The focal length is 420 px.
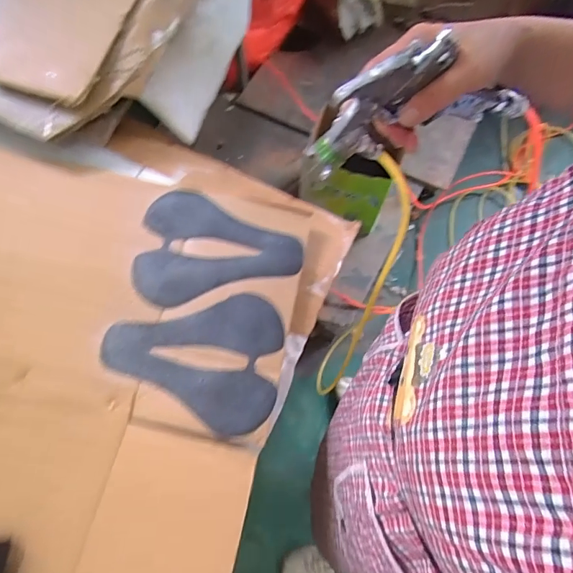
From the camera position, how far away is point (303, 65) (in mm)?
1578

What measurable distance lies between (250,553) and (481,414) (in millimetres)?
1142

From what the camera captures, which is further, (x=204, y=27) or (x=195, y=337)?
(x=204, y=27)

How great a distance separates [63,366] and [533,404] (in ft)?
1.867

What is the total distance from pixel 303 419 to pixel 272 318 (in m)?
0.722

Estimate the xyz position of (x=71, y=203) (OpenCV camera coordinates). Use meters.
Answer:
(-0.336, -0.130, 0.663)

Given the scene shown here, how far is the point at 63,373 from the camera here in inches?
22.68

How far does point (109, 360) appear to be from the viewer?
58.6 centimetres

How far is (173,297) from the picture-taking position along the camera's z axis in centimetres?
61.7

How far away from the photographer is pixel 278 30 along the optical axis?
1.454 m

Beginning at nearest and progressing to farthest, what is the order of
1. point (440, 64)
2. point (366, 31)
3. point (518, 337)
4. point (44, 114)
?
point (518, 337)
point (440, 64)
point (44, 114)
point (366, 31)

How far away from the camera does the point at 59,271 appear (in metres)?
0.645

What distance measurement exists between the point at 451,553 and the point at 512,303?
0.145 meters

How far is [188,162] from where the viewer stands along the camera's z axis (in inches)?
28.71

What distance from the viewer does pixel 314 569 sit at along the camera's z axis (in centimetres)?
106.6

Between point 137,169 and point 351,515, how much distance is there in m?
0.603

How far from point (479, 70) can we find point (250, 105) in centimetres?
125.7

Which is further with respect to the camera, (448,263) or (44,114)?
(44,114)

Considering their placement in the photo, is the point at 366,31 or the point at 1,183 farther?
the point at 366,31

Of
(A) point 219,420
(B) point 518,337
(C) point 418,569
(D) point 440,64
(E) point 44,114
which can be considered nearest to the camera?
(B) point 518,337

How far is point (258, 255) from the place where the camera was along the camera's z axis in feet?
2.101

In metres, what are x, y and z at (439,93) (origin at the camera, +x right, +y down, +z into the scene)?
(0.120, -0.152, 0.334)

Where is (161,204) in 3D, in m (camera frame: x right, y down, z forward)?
(-0.192, -0.126, 0.652)
